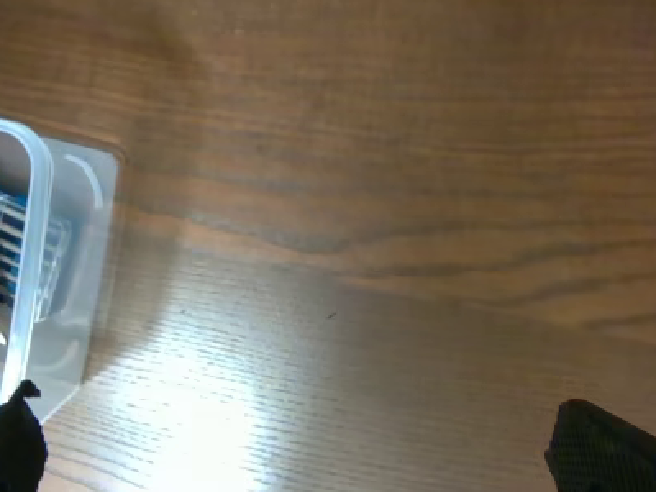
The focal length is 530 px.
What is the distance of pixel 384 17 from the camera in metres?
0.302

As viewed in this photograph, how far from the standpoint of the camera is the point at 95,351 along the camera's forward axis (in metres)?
0.342

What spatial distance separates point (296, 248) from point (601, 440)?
0.249 m

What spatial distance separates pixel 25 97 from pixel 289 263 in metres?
0.199

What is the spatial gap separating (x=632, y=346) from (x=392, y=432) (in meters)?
0.146

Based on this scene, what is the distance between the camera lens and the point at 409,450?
1.090 ft

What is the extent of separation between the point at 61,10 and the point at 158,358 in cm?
22.6

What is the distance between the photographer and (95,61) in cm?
31.8

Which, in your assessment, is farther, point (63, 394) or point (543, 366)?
point (63, 394)

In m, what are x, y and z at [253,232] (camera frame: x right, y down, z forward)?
(-0.046, -0.009, 0.323)

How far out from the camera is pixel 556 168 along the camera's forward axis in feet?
0.997

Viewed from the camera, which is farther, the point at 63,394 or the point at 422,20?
the point at 63,394

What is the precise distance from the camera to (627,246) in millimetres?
306

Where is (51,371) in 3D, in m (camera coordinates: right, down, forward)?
(-0.187, 0.085, 0.346)

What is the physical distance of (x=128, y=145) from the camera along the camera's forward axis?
32.3 cm

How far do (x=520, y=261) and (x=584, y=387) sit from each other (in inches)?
3.29

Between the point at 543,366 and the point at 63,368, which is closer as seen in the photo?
the point at 543,366

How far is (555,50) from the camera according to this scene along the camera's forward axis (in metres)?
0.296

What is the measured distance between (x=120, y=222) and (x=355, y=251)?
14.9 centimetres

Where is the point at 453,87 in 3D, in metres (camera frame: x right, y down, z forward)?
(0.070, -0.089, 0.303)

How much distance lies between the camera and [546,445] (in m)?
0.324
